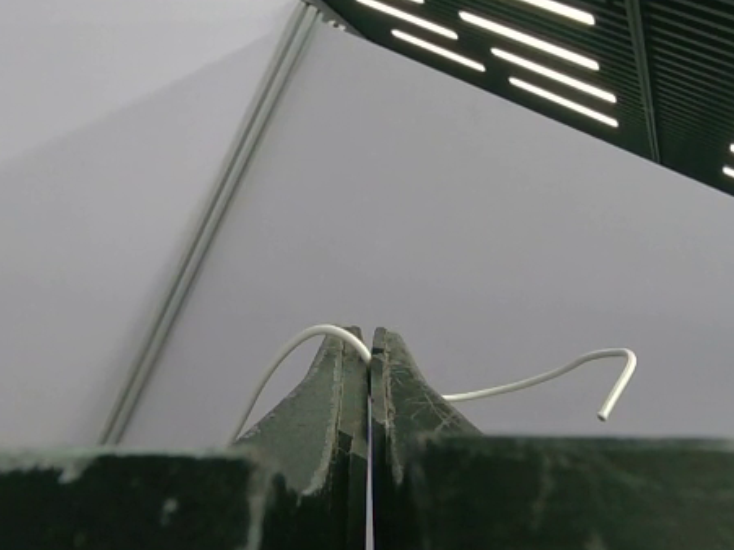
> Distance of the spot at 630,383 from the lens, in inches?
31 inches
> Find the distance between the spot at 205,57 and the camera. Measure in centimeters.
88 centimeters
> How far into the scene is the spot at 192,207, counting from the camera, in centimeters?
102 centimeters
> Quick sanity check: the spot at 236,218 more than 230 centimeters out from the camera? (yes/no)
no
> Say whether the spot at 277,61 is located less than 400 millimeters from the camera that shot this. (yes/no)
no
